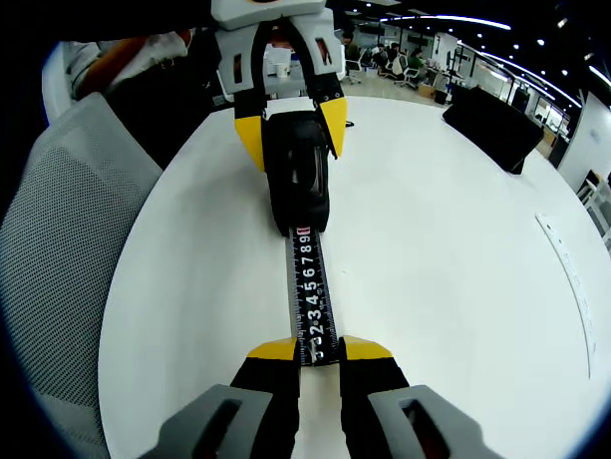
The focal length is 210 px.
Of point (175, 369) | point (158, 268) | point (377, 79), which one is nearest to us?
point (175, 369)

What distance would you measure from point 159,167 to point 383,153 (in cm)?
35.2

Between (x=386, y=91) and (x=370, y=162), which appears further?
(x=386, y=91)

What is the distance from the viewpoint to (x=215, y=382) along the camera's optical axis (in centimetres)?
10.3

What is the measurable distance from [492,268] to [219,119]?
1.770 feet

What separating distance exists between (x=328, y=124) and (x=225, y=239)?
12.9 centimetres

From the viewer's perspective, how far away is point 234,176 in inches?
9.54

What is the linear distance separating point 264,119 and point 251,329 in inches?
6.08

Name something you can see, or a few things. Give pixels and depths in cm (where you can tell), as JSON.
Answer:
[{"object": "black tape measure case", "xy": [294, 185], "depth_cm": 14.1}, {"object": "grey mesh chair", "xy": [57, 244]}]

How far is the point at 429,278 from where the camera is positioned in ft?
0.470

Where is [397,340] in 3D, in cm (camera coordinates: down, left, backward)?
(7.3, -6.0, -11.7)

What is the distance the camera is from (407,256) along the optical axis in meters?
0.158

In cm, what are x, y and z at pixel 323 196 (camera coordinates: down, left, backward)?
(-2.4, -1.3, -15.1)

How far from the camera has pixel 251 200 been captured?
21.1 cm

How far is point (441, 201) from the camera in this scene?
199mm

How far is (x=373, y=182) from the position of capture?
0.220 metres

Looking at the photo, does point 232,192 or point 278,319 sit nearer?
point 278,319

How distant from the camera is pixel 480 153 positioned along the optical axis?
28.8 centimetres
